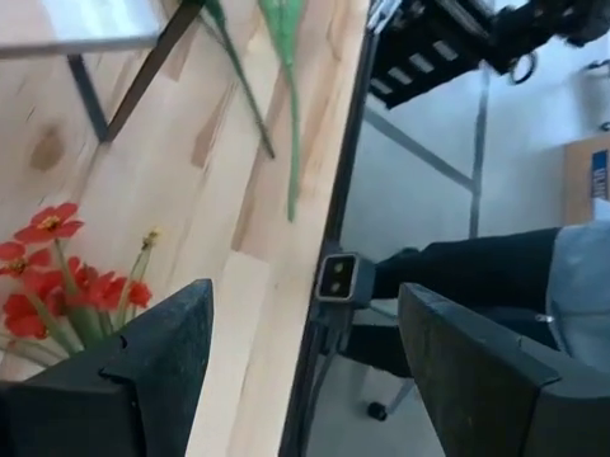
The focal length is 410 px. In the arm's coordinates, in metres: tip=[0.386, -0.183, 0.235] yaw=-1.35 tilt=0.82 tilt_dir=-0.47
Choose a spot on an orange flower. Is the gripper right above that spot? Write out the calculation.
Orange flower: pixel (50, 226)
Where the gripper would land: (108, 323)
Error right in the picture: about -0.050 m
Error up in the picture: about 0.052 m
Picture right, in the arm's axes = (cos(yaw), sin(yaw)) = (cos(-1.35), sin(-1.35)) = (0.219, -0.976)
Picture up, in the arm's axes = (-sin(yaw), cos(yaw)) = (0.976, 0.219)
Move = error right * picture right + error up * picture up = -0.050 * (0.219, -0.976) + 0.052 * (0.976, 0.219) = (0.040, 0.060) m
New position = tip + move = (0.386, -0.183) + (0.040, 0.060) = (0.426, -0.123) m
Distance to move = sqrt(0.040^2 + 0.060^2) = 0.072 m
Lined up (within 0.02 m)? 0.072 >= 0.02, so no
